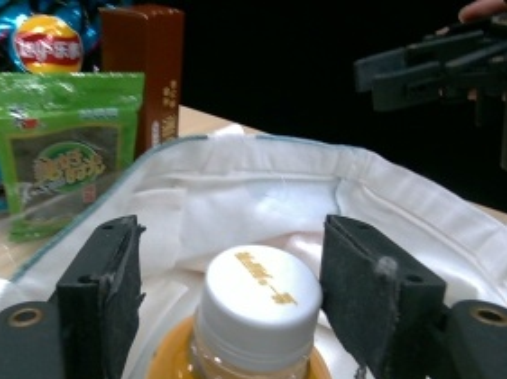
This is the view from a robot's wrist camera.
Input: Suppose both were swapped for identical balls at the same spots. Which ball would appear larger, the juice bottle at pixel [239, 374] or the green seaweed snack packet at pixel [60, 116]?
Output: The juice bottle.
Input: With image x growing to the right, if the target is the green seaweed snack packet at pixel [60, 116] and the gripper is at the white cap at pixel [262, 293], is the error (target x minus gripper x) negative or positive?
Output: Negative.
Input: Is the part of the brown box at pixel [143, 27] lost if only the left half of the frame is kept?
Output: No.
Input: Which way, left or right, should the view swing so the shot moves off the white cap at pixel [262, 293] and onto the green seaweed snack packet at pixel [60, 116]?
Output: Left.
